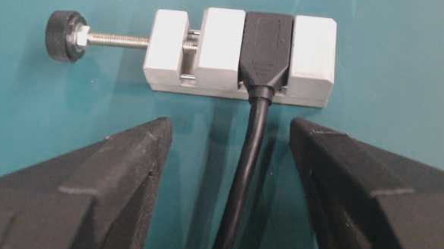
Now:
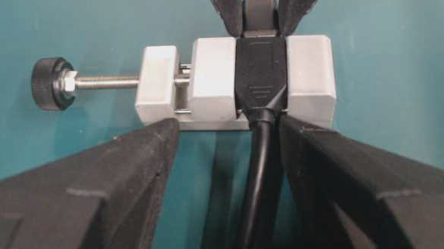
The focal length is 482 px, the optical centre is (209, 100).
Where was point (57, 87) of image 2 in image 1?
[70, 41]
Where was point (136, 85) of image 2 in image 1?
[145, 47]
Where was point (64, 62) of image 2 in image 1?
[78, 16]
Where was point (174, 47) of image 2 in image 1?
[185, 13]
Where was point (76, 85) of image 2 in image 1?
[88, 40]
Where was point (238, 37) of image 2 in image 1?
[248, 10]
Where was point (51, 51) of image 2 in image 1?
[61, 0]
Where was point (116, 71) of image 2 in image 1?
[126, 25]
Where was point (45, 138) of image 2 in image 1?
[56, 87]
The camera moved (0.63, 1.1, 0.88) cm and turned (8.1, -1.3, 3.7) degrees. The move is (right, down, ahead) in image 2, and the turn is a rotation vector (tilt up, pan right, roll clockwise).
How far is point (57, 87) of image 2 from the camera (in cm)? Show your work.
Match in image 1: (70, 41)
Lens distortion: small
Corrected for the turn = (70, 41) rotated by (-8.1, 1.3, -3.7) degrees = (81, 118)
Parallax in y = 118 − 87 = 31 px
Pixels from centre = 118 − 100 = 18 px
Depth = (focal length × move down − pixels from centre × move ahead) / parallax = (482 × 1.1 − 18 × 0.88) / 31 = (530.2 − 15.84) / 31 = 514.36 / 31 = 16.6 cm
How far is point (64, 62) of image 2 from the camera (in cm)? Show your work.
Match in image 1: (78, 16)
Lens distortion: small
Corrected for the turn = (78, 16) rotated by (-8.1, 1.3, -3.7) degrees = (88, 93)
Parallax in y = 93 − 62 = 31 px
Pixels from centre = 93 − 100 = -7 px
Depth = (focal length × move down − pixels from centre × move ahead) / parallax = (482 × 1.1 − (-7) × 0.88) / 31 = (530.2 − (-6.16)) / 31 = 536.36 / 31 = 17.3 cm
